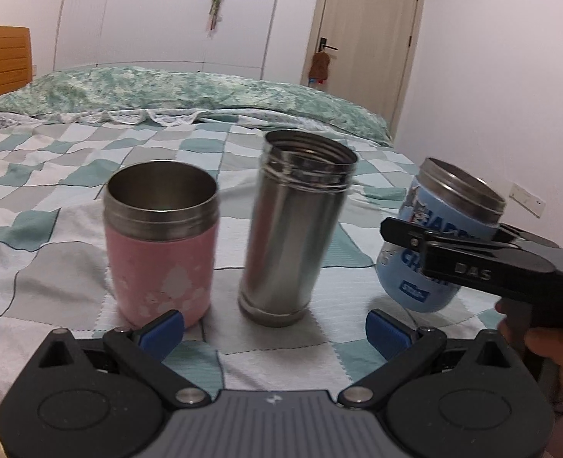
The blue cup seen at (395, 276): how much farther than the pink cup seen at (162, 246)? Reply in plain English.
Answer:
By about 62 millimeters.
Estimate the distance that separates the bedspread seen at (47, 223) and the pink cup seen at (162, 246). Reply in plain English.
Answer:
Best guess: 220 millimeters.
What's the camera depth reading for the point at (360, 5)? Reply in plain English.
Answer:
Close to 1703 millimeters.
